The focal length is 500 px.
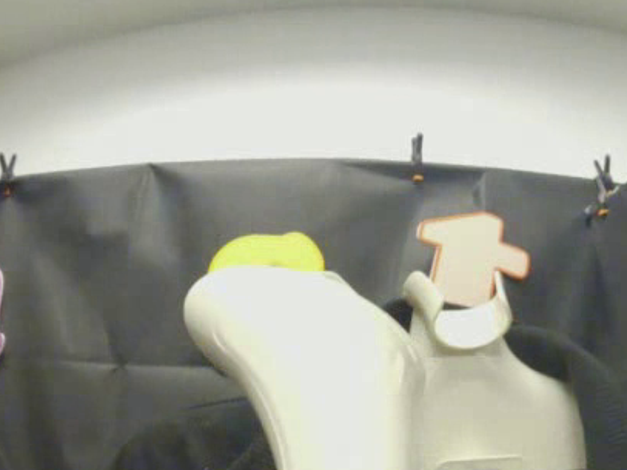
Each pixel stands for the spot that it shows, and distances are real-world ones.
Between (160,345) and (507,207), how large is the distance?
2.117 feet

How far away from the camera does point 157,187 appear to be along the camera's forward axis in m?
0.843

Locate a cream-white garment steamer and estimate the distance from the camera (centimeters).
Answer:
[327, 456], 10.3 centimeters

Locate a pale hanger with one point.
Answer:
[479,402]

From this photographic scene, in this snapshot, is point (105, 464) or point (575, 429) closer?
point (575, 429)

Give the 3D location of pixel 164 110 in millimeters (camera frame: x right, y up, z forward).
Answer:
(-314, 315, 991)

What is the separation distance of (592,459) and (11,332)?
814mm

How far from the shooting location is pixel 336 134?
94.8 centimetres

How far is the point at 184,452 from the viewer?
0.218m

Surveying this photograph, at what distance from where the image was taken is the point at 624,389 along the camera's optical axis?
0.706 ft

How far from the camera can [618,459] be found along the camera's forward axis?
0.183 m

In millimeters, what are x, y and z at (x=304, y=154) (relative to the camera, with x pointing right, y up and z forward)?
(-19, 172, 914)

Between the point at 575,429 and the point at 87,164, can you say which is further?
the point at 87,164

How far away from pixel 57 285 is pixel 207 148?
393 millimetres

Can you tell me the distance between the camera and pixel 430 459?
204 mm

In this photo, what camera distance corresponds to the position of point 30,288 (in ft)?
2.414

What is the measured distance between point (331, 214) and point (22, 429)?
2.088 feet

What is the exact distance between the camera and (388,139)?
3.083ft

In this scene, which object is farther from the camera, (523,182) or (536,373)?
(523,182)
